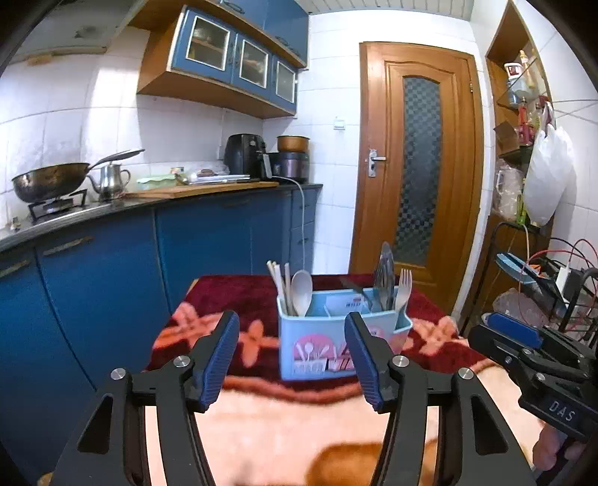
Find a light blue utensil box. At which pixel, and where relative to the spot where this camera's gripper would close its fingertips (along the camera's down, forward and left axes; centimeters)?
[329, 342], offset (7.0, 13.5, -4.3)

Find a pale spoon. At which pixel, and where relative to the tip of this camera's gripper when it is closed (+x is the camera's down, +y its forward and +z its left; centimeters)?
[302, 287], offset (0.6, 16.8, -1.1)

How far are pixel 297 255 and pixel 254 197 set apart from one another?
0.625 metres

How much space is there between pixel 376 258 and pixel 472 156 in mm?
982

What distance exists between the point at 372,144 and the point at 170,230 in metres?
1.241

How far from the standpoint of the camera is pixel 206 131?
1.193 m

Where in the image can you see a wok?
(49,181)

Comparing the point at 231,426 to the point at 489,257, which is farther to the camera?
the point at 489,257

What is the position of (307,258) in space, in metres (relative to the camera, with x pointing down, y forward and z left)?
(0.021, 1.694, -0.100)

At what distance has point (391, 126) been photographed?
3.896ft

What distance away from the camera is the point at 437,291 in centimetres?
139.6

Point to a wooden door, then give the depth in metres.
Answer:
[419, 165], 1.217 metres

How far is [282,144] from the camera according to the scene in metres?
1.404

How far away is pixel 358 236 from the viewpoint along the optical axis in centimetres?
150.3

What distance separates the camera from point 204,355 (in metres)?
0.078

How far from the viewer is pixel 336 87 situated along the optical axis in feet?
4.286

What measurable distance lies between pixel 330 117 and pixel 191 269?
4.475 ft

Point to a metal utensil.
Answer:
(385, 275)

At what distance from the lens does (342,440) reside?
0.624 ft

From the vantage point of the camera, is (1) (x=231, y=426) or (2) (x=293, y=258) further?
(2) (x=293, y=258)

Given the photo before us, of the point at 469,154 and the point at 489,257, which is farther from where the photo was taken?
the point at 469,154

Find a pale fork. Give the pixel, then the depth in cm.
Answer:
(404, 290), 31.8 cm

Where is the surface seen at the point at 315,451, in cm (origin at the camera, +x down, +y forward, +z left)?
(20.7, 17.9, -2.2)
